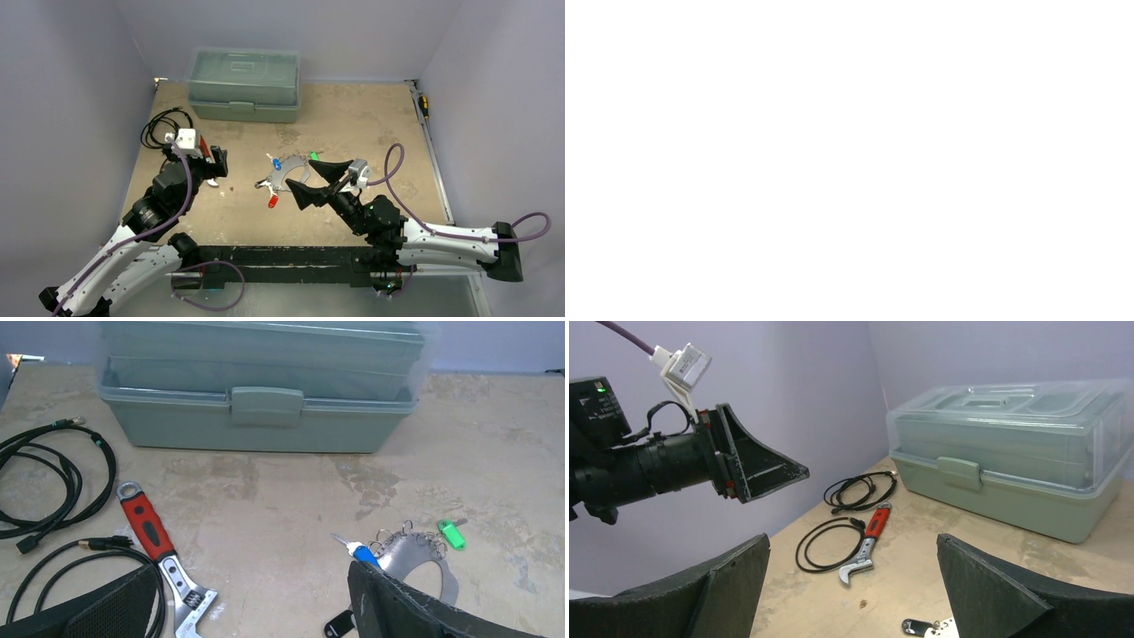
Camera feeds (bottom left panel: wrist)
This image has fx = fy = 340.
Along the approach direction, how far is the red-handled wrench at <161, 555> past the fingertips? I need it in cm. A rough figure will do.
Roughly 16 cm.
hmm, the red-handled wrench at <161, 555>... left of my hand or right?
The red-handled wrench at <161, 555>? left.
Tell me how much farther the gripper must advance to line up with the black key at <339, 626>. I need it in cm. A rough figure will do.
9 cm or so.
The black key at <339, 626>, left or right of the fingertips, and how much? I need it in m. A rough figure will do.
It's 0.09 m right.
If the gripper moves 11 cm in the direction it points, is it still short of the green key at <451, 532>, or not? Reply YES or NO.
YES
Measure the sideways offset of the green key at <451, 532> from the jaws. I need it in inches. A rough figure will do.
10 in right or so.
